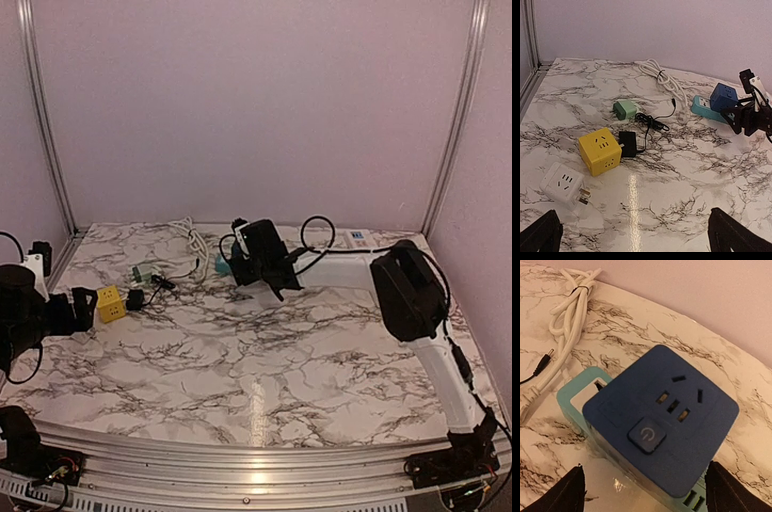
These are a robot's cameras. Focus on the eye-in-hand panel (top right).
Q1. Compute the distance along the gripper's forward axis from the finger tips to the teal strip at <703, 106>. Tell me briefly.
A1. 38.5 cm in the pointing direction.

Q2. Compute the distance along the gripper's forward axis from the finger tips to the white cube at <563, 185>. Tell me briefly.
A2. 12.7 cm in the pointing direction.

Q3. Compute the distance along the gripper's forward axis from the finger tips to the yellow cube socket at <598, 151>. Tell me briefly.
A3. 18.8 cm in the pointing direction.

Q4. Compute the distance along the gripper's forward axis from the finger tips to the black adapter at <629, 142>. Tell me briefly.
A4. 25.0 cm in the pointing direction.

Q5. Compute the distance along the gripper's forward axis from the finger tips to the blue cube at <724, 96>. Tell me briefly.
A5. 35.2 cm in the pointing direction.

